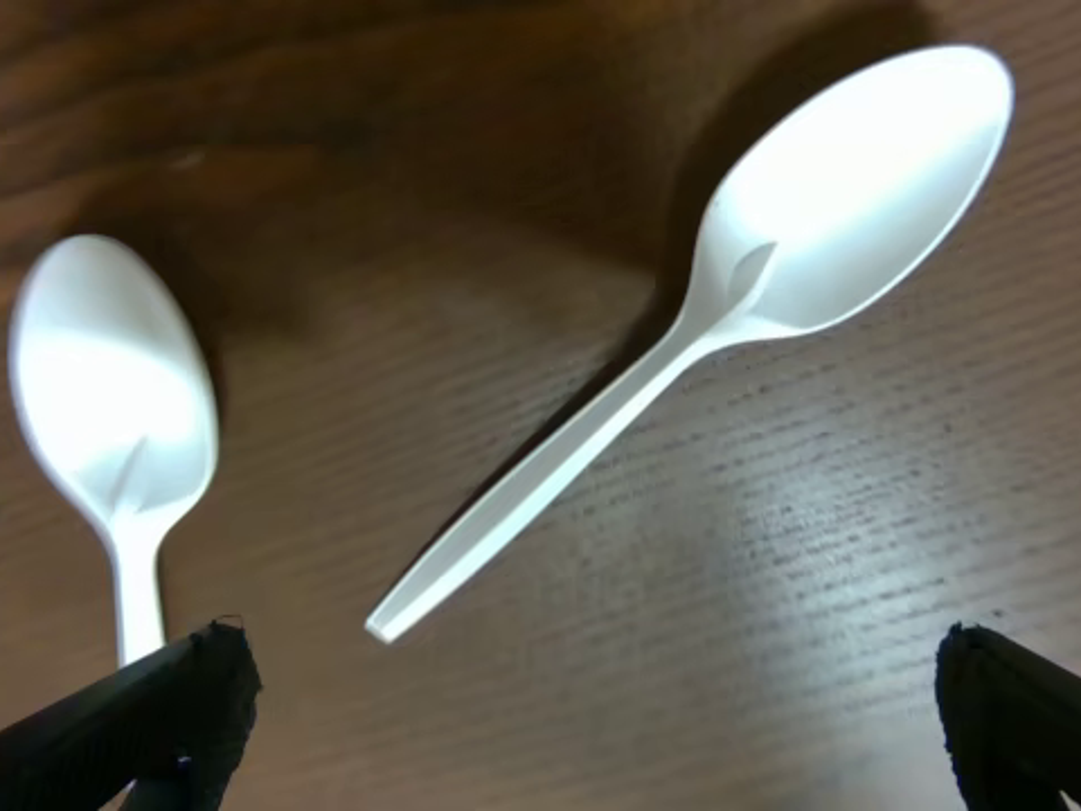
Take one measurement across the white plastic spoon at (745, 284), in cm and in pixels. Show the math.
Real size ≈ 17.0 cm
Opposite edges: (368, 620), (999, 59)
Size in pixels = √((999 - 368)² + (620 - 59)²) = 844 px
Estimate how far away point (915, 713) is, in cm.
18.3
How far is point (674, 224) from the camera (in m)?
0.143
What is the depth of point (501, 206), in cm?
14.2
